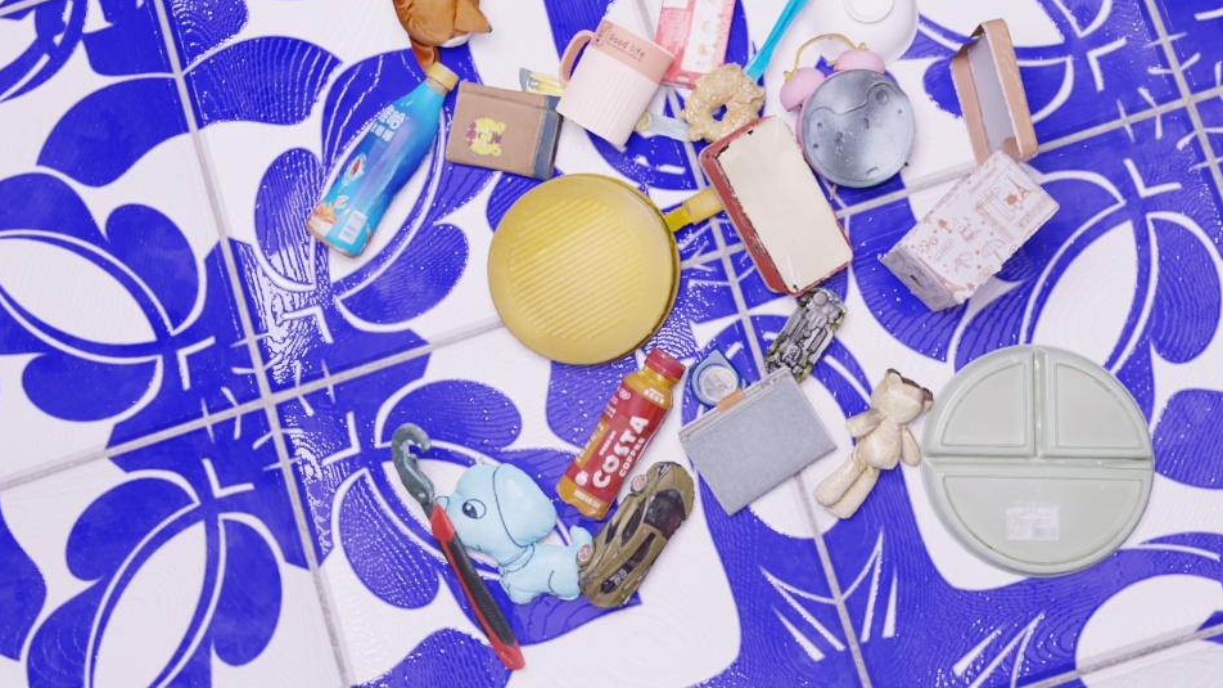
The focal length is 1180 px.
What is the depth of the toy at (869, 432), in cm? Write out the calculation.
Edges: (926, 388), (827, 511)
True size ≈ 15.5 cm
Size in pixels = √((926 - 827)² + (511 - 388)²) = 158 px
Depth = focal length × true size / size in pixels = 1180 × 15.5 / 158 = 115.8 cm
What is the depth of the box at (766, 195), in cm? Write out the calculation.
Edges: (737, 129), (821, 283)
True size ≈ 17.2 cm
Size in pixels = √((821 - 737)² + (283 - 129)²) = 175 px
Depth = focal length × true size / size in pixels = 1180 × 17.2 / 175 = 116.0 cm
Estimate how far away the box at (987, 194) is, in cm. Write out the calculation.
Edges: (1006, 25), (910, 292)
True size ≈ 27.0 cm
Size in pixels = √((1006 - 910)² + (292 - 25)²) = 284 px
Depth = focal length × true size / size in pixels = 1180 × 27.0 / 284 = 112.2 cm
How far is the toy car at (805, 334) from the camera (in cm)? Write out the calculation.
Edges: (823, 287), (770, 373)
True size ≈ 10.2 cm
Size in pixels = √((823 - 770)² + (373 - 287)²) = 101 px
Depth = focal length × true size / size in pixels = 1180 × 10.2 / 101 = 119.2 cm
